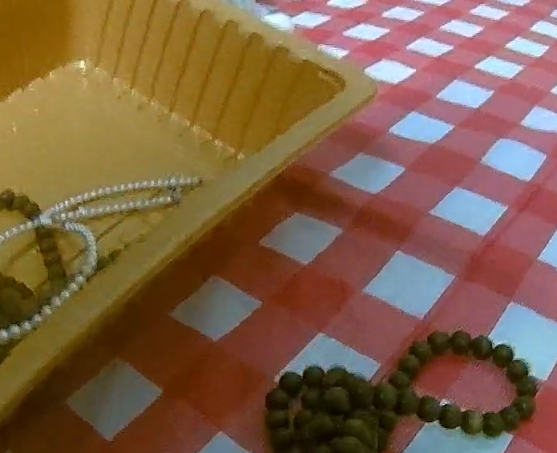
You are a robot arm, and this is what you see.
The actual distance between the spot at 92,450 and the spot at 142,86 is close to 21.2 centimeters.
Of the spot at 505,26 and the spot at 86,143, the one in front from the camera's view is the spot at 86,143.
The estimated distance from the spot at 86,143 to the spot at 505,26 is 33.7 centimeters.
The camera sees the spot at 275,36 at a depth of 28.0 centimeters.
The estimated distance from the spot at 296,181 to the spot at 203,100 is 6.8 centimeters.
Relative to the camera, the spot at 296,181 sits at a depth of 29.3 centimeters.
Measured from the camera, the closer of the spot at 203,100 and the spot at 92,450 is the spot at 92,450.
